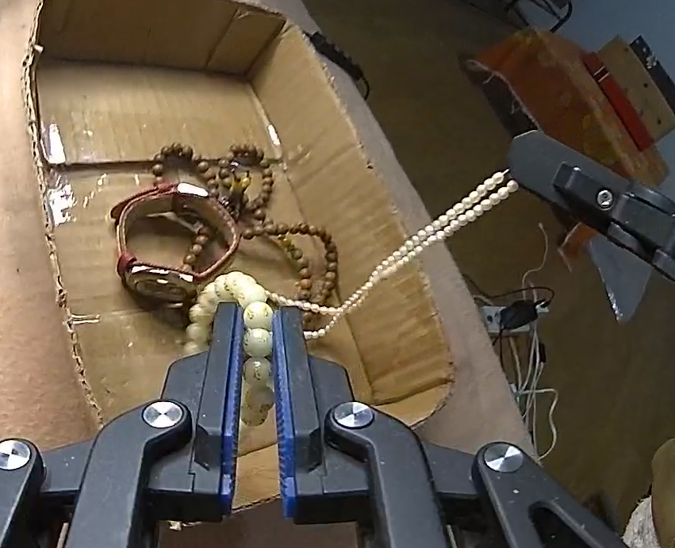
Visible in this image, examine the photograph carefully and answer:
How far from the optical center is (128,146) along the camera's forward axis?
0.244 m

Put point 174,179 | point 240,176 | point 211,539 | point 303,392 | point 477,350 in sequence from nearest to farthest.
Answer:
point 303,392 → point 211,539 → point 174,179 → point 240,176 → point 477,350

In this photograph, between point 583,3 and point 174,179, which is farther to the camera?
point 583,3

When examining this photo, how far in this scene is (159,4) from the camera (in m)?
0.241

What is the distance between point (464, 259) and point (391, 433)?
39.64 inches

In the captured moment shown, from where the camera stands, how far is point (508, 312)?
3.088 ft

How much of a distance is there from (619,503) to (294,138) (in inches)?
56.66

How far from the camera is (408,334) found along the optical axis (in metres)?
0.268

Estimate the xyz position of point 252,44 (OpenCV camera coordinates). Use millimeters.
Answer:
(-55, -156, 304)

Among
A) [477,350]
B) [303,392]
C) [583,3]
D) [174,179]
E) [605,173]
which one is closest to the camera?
[303,392]

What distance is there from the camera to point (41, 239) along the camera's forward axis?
0.202m

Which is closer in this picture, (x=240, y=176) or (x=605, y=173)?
(x=605, y=173)

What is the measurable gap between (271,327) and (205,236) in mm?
139

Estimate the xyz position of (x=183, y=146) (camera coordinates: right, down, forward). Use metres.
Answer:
(-0.086, -0.071, 0.259)

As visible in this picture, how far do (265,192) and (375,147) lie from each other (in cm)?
16.0

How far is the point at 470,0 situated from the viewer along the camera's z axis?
211.6cm

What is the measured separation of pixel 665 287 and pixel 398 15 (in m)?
1.882

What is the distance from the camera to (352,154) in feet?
0.927

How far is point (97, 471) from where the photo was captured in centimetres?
6.4

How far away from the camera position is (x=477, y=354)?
38.3 cm

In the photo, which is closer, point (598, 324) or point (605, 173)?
point (605, 173)

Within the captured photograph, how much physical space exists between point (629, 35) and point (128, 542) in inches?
115.41

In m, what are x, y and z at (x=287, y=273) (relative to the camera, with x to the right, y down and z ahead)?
(-0.029, 0.000, 0.283)
